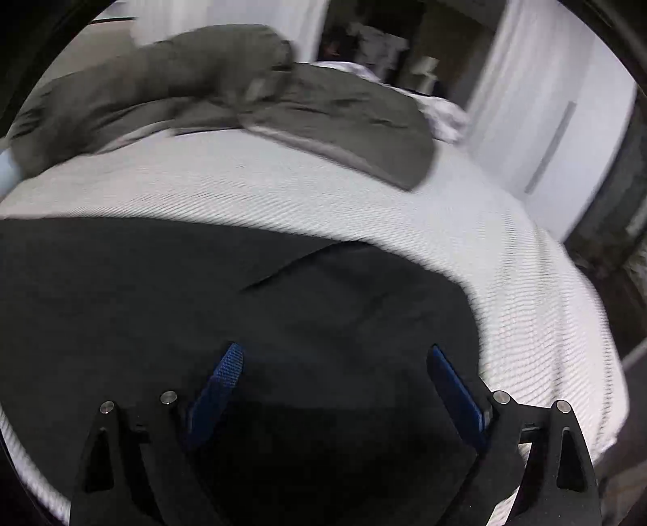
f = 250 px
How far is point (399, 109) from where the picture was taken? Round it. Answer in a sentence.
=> I'd say 59 cm.
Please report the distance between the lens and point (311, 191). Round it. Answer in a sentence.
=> The camera is 33 cm from point (311, 191).
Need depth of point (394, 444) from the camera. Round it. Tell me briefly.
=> 11 cm or so.
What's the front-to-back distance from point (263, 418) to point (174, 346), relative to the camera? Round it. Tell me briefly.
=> 2 cm behind.
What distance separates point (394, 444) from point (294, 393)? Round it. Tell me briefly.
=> Best guess: 6 cm.
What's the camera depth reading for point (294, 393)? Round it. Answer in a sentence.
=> Its depth is about 12 cm.
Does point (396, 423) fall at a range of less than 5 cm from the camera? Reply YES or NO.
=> NO
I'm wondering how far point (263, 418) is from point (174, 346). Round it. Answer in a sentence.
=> I get 7 cm.
